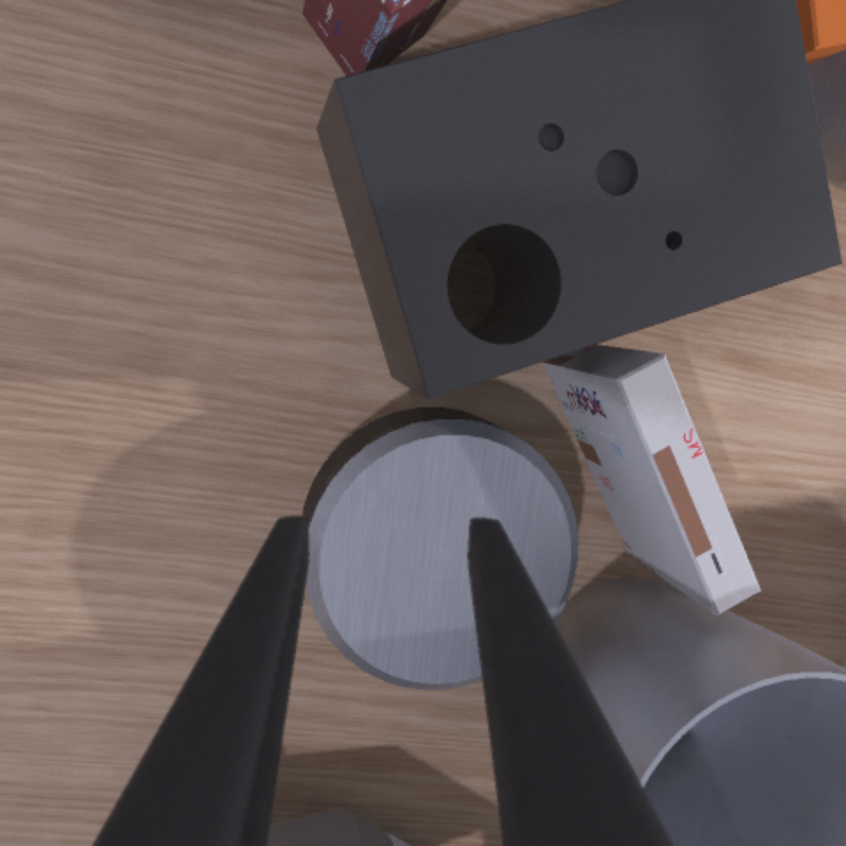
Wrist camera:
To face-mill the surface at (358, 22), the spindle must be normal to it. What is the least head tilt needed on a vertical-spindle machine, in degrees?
90°.
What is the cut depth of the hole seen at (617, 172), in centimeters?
0.5 centimetres.
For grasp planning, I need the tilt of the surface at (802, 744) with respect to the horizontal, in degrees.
84°.
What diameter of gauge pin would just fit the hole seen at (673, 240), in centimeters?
0.5 centimetres.
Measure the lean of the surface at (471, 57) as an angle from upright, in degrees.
90°.
